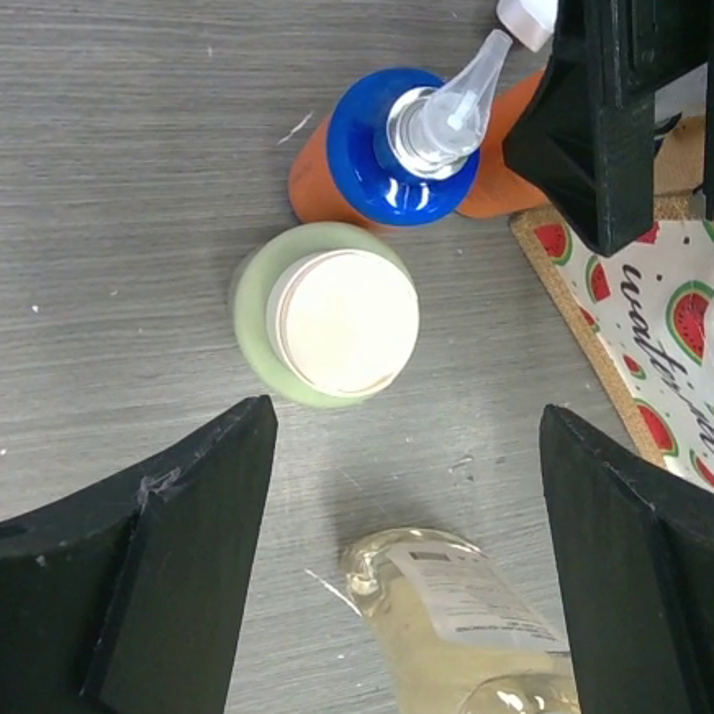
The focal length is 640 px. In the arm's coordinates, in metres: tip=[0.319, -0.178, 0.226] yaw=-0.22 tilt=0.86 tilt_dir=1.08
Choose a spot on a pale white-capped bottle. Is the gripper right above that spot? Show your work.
Pale white-capped bottle: pixel (477, 665)
Going straight down, the gripper lands at: (353, 384)
Error right in the picture ≈ 0.055 m
Error up in the picture ≈ -0.116 m
Picture right, in the arm's axes = (cos(yaw), sin(yaw)) = (cos(-0.22), sin(-0.22)) = (0.976, -0.218)
Picture up, in the arm's axes = (-sin(yaw), cos(yaw)) = (0.218, 0.976)
Move = error right · picture right + error up · picture up = 0.055 · (0.976, -0.218) + (-0.116) · (0.218, 0.976) = (0.028, -0.125) m
Goal = tip + move = (0.319, -0.178) + (0.028, -0.125) = (0.347, -0.303) m
Length of the move = √(0.028² + (-0.125)²) = 0.128 m
Lined up (within 0.02 m)? 0.128 ≥ 0.02, so no
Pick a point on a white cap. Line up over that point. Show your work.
White cap: pixel (343, 307)
Going straight down, the gripper lands at: (353, 384)
Error right in the picture ≈ -0.004 m
Error up in the picture ≈ 0.025 m
Picture right, in the arm's axes = (cos(yaw), sin(yaw)) = (cos(-0.22), sin(-0.22)) = (0.976, -0.218)
Picture up, in the arm's axes = (-sin(yaw), cos(yaw)) = (0.218, 0.976)
Move = error right · picture right + error up · picture up = -0.004 · (0.976, -0.218) + 0.025 · (0.218, 0.976) = (0.002, 0.025) m
Goal = tip + move = (0.319, -0.178) + (0.002, 0.025) = (0.321, -0.153) m
Length of the move = √(0.002² + 0.025²) = 0.025 m
Lined up already (within 0.02 m)? 0.025 ≥ 0.02, so no
